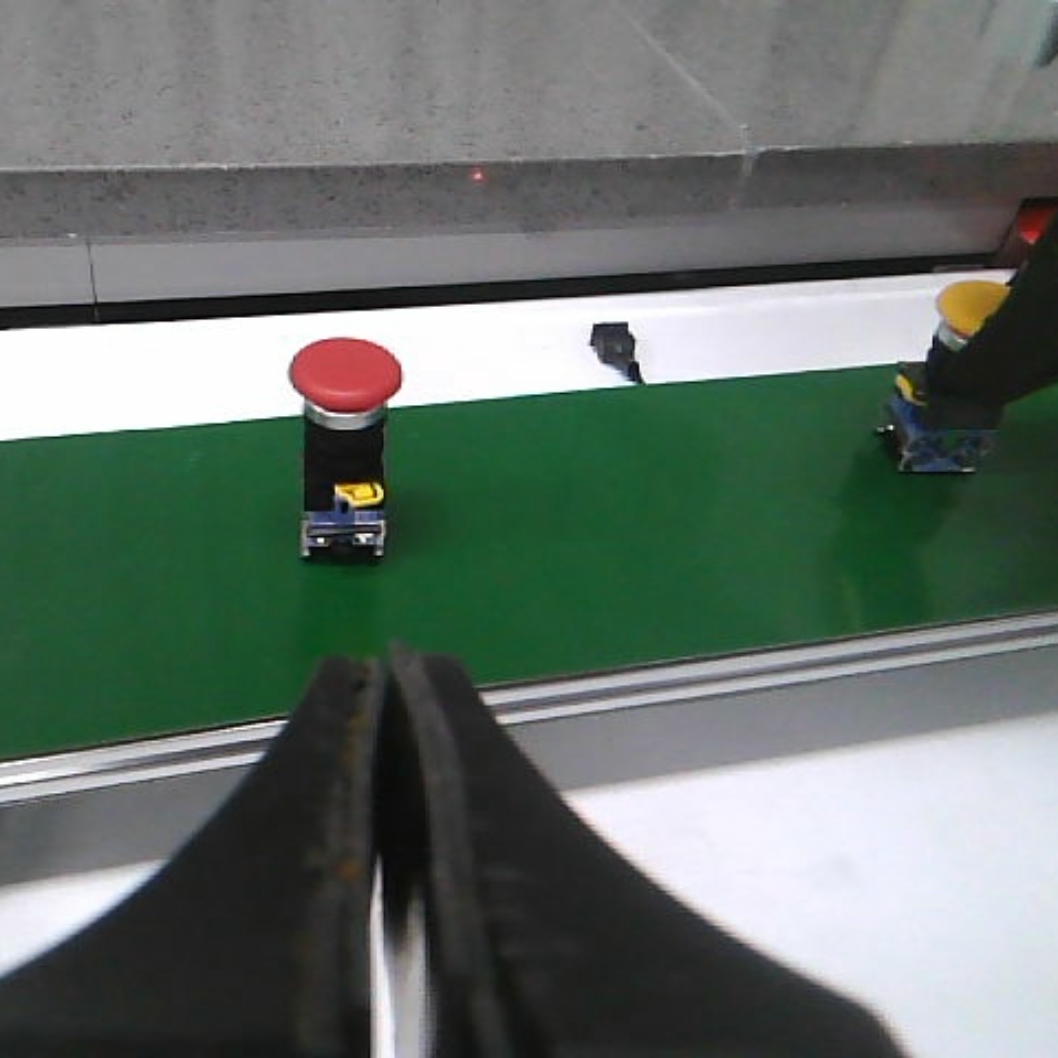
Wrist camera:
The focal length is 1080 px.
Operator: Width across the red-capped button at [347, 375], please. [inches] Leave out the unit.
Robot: 1.4
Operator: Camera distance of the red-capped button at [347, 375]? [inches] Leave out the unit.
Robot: 13.3
